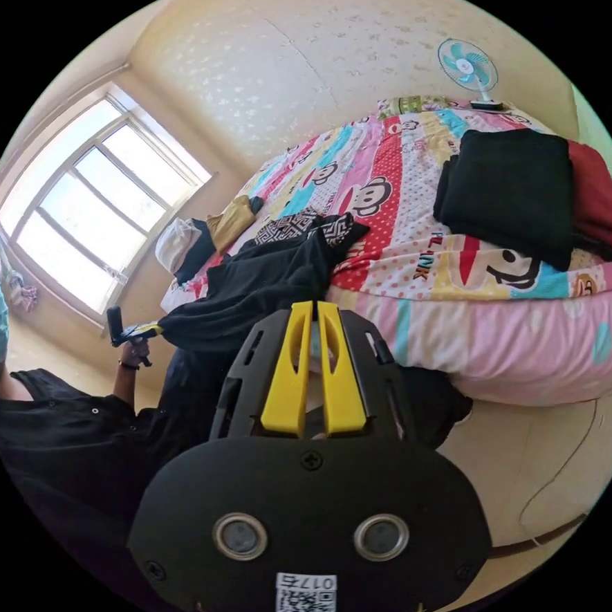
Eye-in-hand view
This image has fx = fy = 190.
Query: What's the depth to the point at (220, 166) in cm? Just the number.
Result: 160.7
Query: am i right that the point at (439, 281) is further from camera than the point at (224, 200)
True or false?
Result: false
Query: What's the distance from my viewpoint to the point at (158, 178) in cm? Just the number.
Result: 133.5
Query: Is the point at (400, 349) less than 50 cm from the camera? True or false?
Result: true
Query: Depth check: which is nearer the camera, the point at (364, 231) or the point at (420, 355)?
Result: point at (420, 355)
